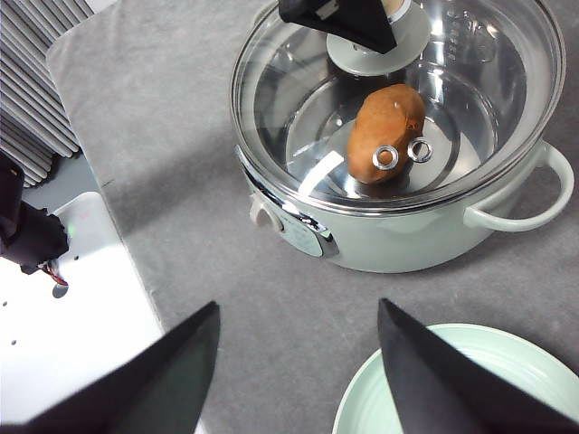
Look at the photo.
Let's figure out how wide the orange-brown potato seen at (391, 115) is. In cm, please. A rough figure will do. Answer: That'd be about 5 cm.
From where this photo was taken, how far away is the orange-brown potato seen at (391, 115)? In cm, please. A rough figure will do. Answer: It's 33 cm away.
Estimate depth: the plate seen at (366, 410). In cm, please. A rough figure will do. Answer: 33 cm from the camera.
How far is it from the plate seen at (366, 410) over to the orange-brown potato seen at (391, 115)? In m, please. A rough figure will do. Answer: Roughly 0.24 m.
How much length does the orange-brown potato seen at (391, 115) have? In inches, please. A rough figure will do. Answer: About 4 in, I think.
